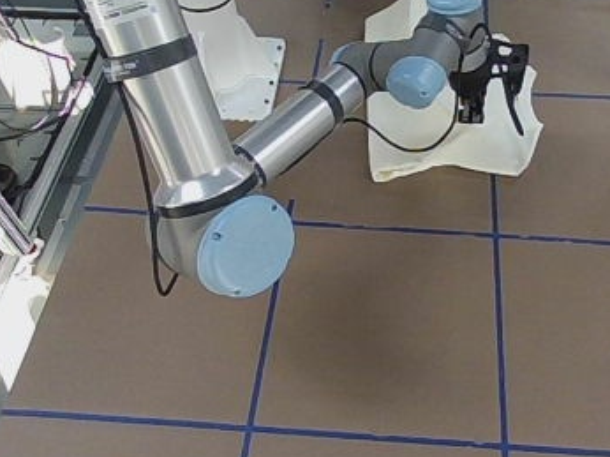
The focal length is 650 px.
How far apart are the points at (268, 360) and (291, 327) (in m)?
0.07
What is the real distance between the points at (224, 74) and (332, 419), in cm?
79.1
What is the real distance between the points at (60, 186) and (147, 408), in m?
1.52
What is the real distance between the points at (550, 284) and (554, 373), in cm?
17.2
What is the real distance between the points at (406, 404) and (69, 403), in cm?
53.8
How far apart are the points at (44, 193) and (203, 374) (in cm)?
147.4
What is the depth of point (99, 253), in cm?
120.5
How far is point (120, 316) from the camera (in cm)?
113.1
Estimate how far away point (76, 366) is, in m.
1.08
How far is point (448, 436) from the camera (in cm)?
101.1
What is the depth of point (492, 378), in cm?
106.5
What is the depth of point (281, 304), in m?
1.15
